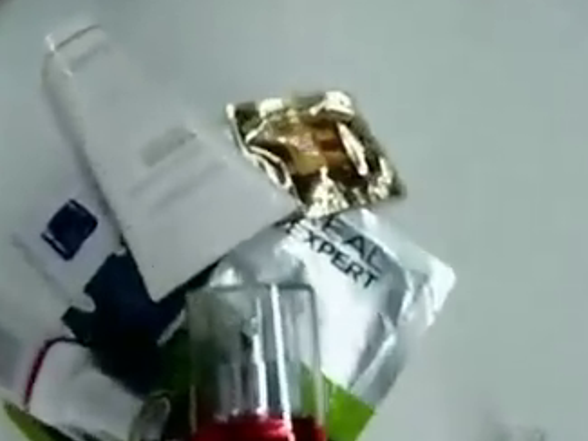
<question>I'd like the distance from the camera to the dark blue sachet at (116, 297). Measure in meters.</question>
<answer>0.130 meters</answer>
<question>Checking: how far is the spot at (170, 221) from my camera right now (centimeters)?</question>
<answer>13.0 centimeters</answer>
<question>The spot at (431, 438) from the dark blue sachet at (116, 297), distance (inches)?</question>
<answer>5.2 inches</answer>
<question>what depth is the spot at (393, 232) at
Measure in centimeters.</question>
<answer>15.2 centimeters</answer>
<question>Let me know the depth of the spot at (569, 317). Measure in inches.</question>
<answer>5.7 inches</answer>
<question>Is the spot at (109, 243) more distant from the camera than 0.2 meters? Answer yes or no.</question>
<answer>No</answer>
